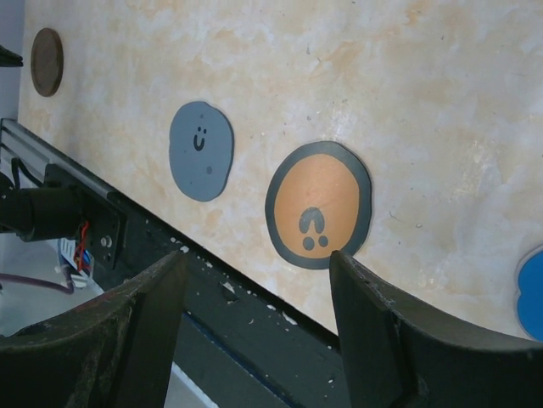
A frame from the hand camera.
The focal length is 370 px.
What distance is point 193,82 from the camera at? 325 millimetres
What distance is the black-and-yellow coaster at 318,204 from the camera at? 255 millimetres
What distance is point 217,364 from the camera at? 320 millimetres
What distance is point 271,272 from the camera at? 284 millimetres
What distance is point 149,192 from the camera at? 375 millimetres
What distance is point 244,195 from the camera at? 297 millimetres
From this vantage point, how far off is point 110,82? 409 millimetres
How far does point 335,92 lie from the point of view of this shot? 243 millimetres
